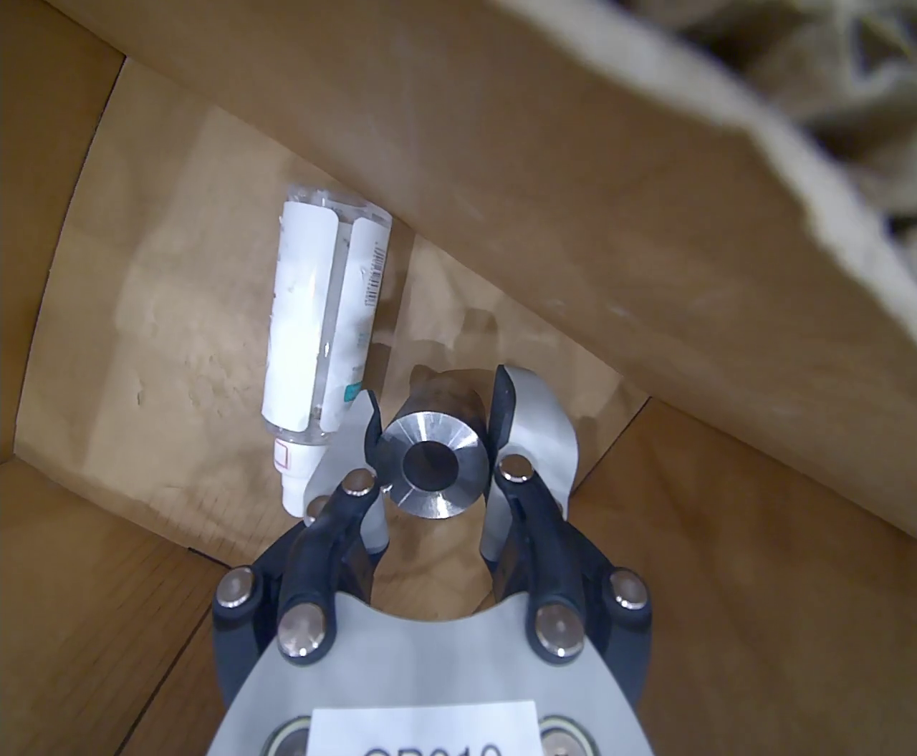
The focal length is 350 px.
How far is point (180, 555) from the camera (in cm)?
18.7
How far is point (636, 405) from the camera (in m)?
0.184
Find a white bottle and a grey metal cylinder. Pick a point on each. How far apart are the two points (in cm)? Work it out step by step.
White bottle: at (332, 235), depth ≈ 11.1 cm
Grey metal cylinder: at (434, 460), depth ≈ 10.8 cm
Offset across the image ≈ 7.9 cm
Depth offset = 11.1 - 10.8 = 0.3 cm
Total distance = sqrt(offset across the image^2 + depth offset^2) = sqrt(7.9^2 + 0.3^2) = 7.9 cm
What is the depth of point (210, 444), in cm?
17.5
